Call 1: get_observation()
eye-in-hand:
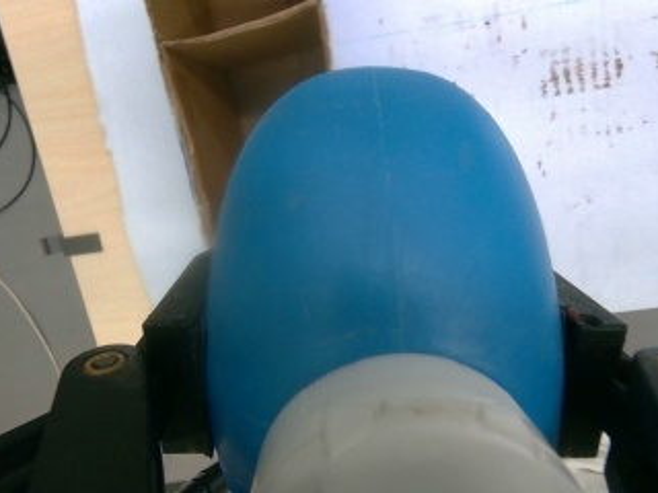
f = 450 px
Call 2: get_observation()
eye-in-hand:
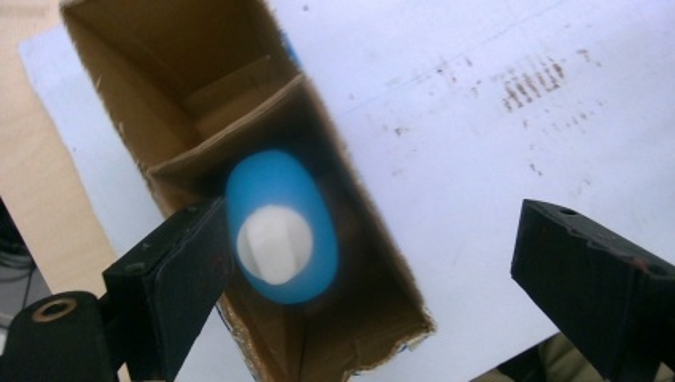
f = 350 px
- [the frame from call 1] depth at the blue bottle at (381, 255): 70 mm
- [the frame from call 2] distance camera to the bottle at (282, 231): 156 mm
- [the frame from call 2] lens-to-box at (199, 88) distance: 337 mm
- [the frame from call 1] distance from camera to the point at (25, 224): 1140 mm
